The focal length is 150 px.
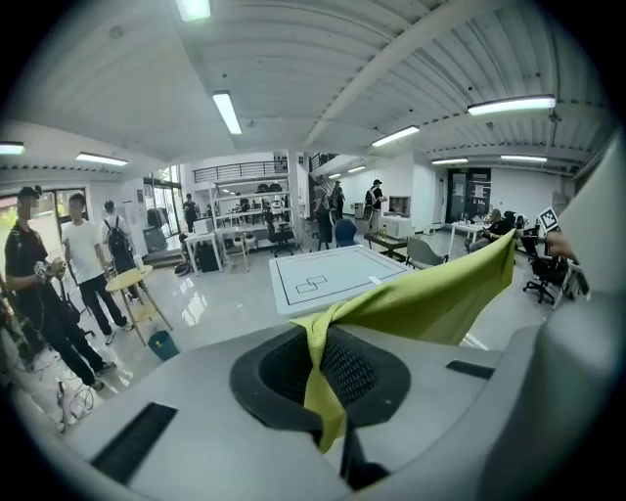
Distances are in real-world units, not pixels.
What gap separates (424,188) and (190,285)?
837.0cm

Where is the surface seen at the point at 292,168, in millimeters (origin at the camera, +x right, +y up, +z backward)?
(-687, 2558, -4381)

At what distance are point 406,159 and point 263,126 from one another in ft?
17.347

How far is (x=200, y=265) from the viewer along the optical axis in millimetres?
3170

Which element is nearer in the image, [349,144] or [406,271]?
[406,271]

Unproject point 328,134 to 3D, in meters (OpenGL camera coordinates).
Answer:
(0.413, 3.470, -3.848)

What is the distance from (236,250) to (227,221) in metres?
2.201

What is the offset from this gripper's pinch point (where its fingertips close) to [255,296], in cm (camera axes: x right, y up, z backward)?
(-95.2, -72.2, -212.9)

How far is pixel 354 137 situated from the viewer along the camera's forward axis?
403.7 centimetres

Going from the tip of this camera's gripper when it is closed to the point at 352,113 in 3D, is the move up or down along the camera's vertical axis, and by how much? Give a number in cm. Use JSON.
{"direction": "up", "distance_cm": 312.6}

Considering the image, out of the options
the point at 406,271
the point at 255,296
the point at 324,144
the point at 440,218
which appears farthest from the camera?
the point at 440,218

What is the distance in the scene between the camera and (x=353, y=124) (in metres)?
2.909

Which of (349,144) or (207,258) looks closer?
(207,258)

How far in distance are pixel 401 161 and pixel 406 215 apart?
225.9 cm

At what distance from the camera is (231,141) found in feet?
10.074

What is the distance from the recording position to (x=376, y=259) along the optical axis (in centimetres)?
111.5

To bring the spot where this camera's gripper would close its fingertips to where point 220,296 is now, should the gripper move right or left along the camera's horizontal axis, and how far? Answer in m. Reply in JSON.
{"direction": "left", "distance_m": 1.602}

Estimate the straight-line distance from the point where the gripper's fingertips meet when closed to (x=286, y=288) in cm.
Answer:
75.3

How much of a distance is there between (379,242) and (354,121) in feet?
10.490

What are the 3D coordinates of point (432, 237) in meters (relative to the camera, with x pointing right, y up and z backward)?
(4.774, 0.469, -5.075)

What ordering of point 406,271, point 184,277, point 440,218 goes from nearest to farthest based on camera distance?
point 406,271 < point 184,277 < point 440,218

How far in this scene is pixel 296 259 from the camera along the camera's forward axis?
121.3 centimetres

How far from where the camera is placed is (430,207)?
5.573 meters

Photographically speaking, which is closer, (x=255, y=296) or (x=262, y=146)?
(x=255, y=296)

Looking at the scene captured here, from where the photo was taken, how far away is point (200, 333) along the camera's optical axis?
57.70 inches

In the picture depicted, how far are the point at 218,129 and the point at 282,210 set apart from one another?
2.700 meters

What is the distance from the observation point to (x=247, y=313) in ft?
6.160
